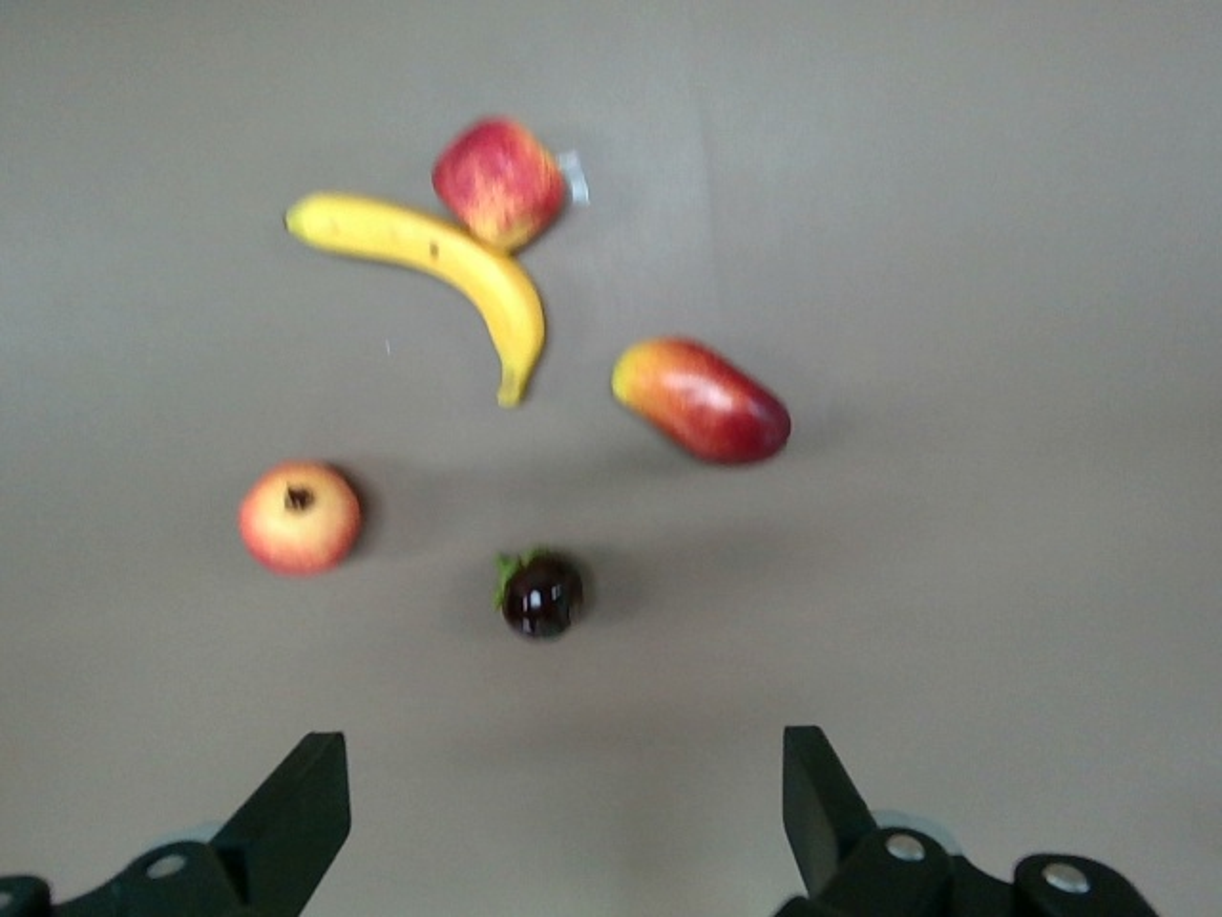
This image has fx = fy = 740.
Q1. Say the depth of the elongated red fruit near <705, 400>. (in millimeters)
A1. Estimated at 468 millimeters.

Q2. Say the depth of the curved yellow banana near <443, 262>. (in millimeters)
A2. Estimated at 468 millimeters.

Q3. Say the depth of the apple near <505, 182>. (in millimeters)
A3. Estimated at 433 millimeters.

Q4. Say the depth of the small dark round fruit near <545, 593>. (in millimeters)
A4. Estimated at 510 millimeters.

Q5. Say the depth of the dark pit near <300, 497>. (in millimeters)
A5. Estimated at 479 millimeters.

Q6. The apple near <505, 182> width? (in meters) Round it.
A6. Close to 0.07 meters.

